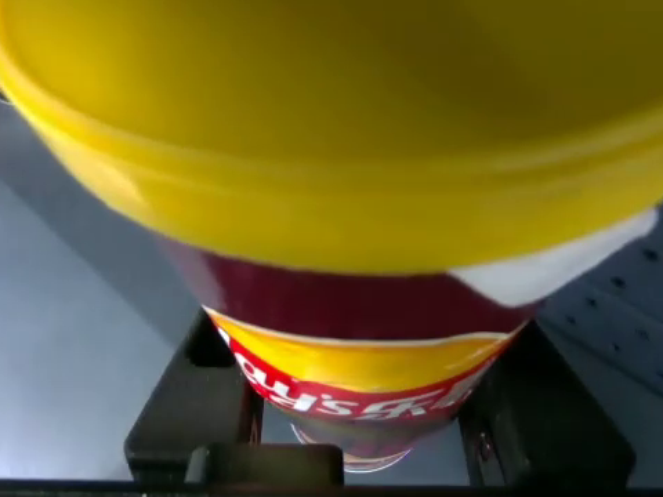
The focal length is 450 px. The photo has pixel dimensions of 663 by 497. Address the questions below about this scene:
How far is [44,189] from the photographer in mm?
329

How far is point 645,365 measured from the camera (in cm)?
24.2

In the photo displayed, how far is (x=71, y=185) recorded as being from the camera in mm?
332

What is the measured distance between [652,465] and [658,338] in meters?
0.07

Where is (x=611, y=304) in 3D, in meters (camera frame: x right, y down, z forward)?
(0.140, 0.028, 0.231)

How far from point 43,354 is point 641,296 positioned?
31.9 cm

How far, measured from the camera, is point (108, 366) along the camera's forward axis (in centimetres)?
25.5

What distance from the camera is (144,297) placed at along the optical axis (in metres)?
0.28

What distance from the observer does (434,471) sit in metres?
0.23

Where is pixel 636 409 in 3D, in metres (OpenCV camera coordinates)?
(0.163, 0.086, 0.247)

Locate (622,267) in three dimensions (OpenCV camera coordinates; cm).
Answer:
(13.3, 0.9, 21.2)

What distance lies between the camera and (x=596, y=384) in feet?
0.83

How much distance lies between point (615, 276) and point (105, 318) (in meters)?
0.28

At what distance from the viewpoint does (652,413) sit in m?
0.25

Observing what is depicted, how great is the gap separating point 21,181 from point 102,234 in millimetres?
91

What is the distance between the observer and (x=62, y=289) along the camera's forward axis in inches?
11.11

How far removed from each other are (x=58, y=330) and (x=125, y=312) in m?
0.04

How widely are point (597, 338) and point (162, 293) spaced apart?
0.837 ft
